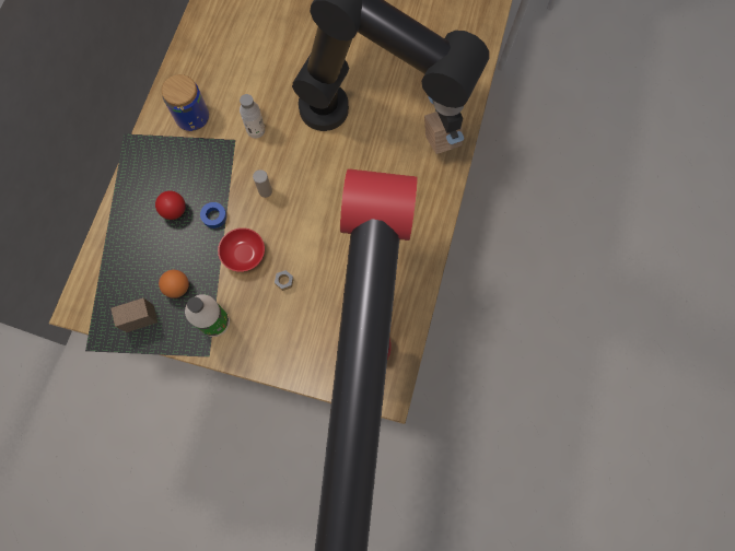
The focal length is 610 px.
Figure out whether the surface at 558,306 or the jar at 185,102 is nearer the camera. Return JSON.
Answer:
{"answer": "jar at 185,102"}
Give me the range from the camera to the surface at 364,466. (Unit: m) Return JSON.
Answer:
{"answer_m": 0.76}
Is the cylinder at 263,183 in excess of 0.7 m from the lens? Return JSON.
Answer:
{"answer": true}
Let me know whether the bottle at 252,116 is farther from the camera than 0.91 m. Return JSON.
Answer:
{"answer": true}
